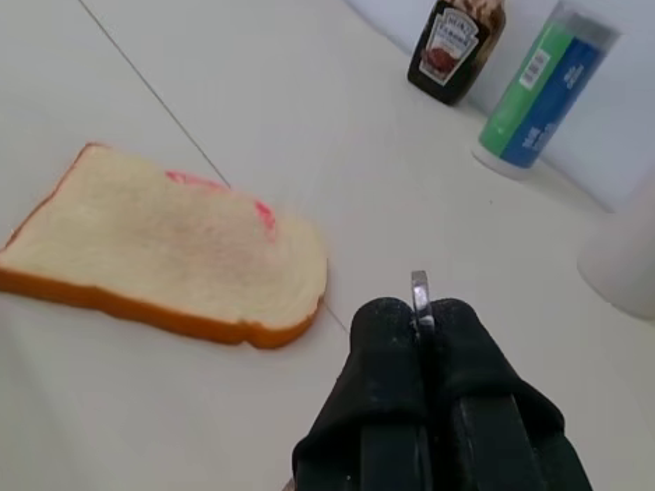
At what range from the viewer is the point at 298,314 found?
0.811 feet

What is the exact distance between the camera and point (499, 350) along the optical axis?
0.08 meters

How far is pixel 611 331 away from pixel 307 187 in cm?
22.8

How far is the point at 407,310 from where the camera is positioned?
0.306 feet

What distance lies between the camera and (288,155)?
0.39 metres

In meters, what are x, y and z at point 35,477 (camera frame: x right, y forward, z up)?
(-0.090, 0.170, -0.072)

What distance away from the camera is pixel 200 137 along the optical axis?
36.1 cm

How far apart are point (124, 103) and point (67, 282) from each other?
0.584 ft

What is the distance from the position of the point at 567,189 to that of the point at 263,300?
0.41 metres

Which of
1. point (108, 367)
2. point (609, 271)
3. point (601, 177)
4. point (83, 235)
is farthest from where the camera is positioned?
point (601, 177)

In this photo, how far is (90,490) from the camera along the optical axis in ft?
0.57

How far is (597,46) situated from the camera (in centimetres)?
43.3

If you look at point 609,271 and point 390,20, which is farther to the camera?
point 390,20

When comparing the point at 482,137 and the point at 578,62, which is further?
the point at 482,137

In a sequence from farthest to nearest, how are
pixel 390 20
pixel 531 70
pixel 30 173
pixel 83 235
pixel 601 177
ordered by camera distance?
pixel 390 20 → pixel 601 177 → pixel 531 70 → pixel 30 173 → pixel 83 235

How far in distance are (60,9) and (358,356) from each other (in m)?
0.46

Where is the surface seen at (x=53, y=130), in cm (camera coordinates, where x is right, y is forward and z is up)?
(-14.8, 31.1, 6.2)

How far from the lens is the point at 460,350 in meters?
0.08

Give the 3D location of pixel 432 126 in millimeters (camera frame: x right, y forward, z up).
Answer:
(101, 533, 114)

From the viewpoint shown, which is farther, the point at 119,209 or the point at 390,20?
the point at 390,20

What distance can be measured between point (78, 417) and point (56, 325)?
0.140 ft

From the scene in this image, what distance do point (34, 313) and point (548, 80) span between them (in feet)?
1.35

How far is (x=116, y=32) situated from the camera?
439mm
